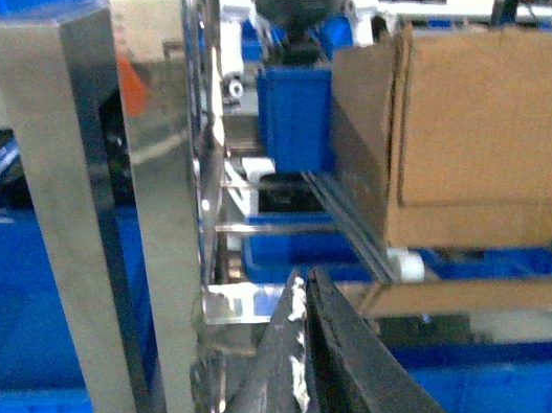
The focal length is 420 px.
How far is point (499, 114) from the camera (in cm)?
35.2
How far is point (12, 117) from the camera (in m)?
0.229
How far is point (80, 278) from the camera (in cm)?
27.4
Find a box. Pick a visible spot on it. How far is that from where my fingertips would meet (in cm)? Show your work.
Where the fingertips would meet: at (303, 283), depth ≈ 10.0 cm
Box: at (461, 135), depth ≈ 35.6 cm
Forward = object depth - fingertip depth = 35.6 - 10.0 = 25.6 cm
Right of the fingertips ≈ 15.6 cm
Down from the fingertips ≈ -6.8 cm
Straight-line distance = √(forward² + right² + down²) = √(25.6² + 15.6² + (-6.8)²) = 30.7 cm
